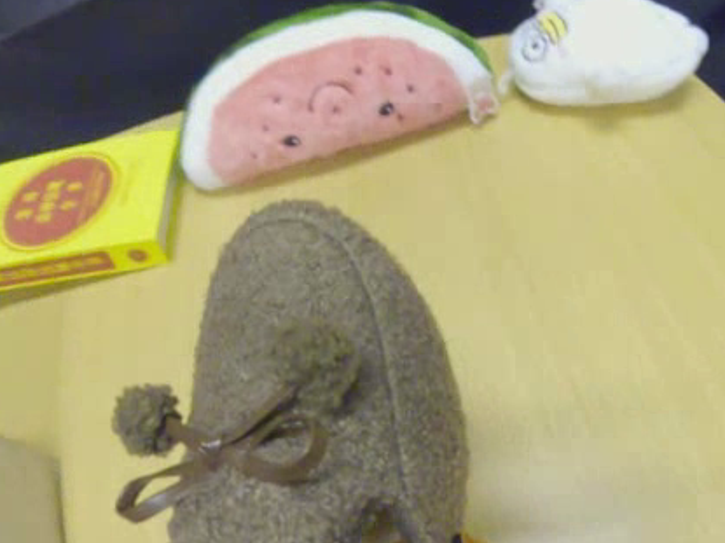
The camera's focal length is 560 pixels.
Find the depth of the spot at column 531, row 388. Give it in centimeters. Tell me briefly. 34.8 centimetres.
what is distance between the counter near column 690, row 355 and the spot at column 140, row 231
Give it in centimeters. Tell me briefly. Roughly 45.8 centimetres in a straight line.
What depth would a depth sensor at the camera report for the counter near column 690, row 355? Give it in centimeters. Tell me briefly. Close to 33.5 centimetres.
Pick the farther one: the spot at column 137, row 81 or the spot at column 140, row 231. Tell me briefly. That's the spot at column 137, row 81.
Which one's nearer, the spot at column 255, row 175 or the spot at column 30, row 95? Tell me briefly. It's the spot at column 255, row 175.
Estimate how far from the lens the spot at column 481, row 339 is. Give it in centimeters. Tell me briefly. The spot at column 481, row 339 sits about 38.2 centimetres away.
